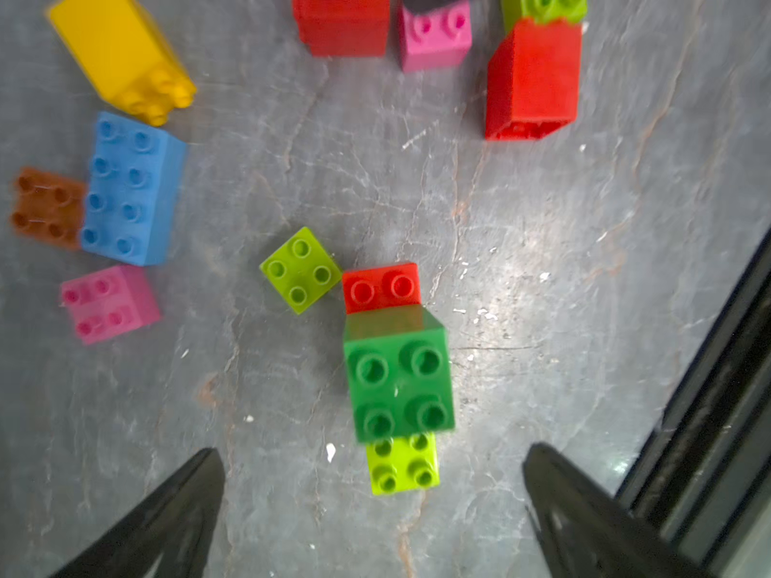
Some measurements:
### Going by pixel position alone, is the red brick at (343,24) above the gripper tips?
yes

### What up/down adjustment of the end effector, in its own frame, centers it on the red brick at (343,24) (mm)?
122 mm up

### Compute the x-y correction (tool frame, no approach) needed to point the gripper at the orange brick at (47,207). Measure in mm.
159 mm to the left, 50 mm up

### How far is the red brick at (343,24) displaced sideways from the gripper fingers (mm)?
13 mm to the left

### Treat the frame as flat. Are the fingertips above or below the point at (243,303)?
below

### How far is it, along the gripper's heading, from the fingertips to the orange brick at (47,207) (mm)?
97 mm

